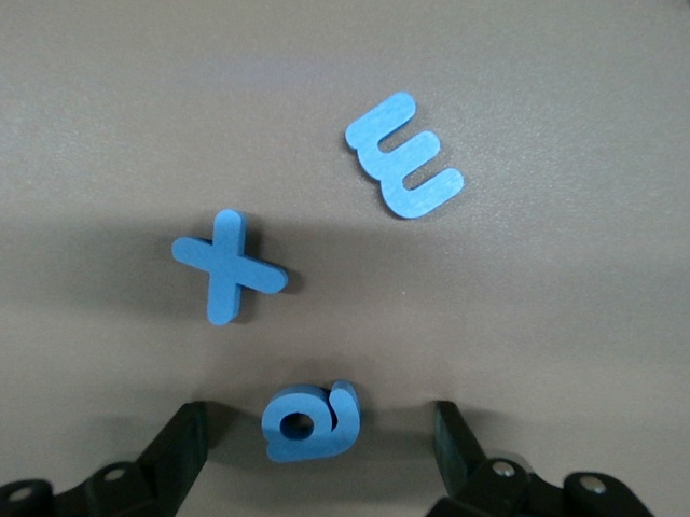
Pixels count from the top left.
Estimate depth: the blue rounded letter @ [311, 423].
14.5 centimetres.
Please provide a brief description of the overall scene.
Three blue, letter-like pieces lie on a plain grey surface: one resembling an E, one shaped like a cross, and one with a rounded loop. Two black gripper fingers extend into view from the bottom corners, on either side of the looped piece.
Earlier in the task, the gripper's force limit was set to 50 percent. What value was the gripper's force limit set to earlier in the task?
The gripper's force limit was set to 50 percent.
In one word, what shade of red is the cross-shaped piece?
Blue
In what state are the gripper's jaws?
Open, with the fingers apart
